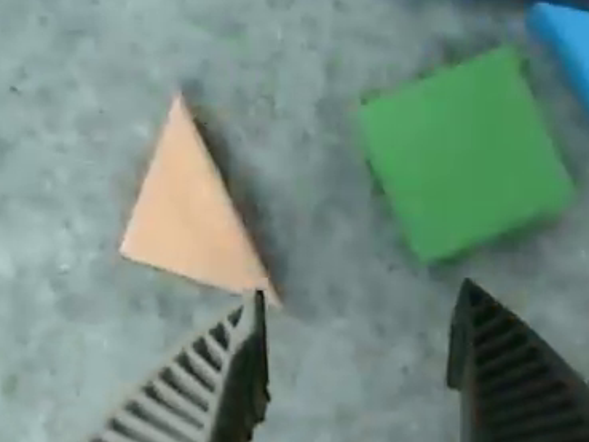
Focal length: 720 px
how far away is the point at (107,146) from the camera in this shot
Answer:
156 mm.
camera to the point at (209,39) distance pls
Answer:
157 mm.
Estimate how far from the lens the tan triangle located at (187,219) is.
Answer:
146 mm.
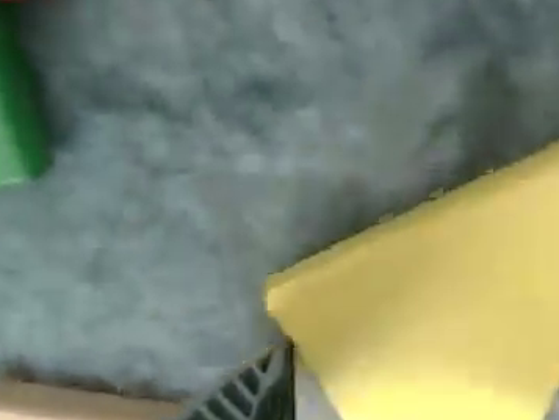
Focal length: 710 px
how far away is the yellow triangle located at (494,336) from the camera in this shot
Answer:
106 mm.
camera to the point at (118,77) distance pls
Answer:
112 mm.
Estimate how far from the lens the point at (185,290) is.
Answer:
123 mm.
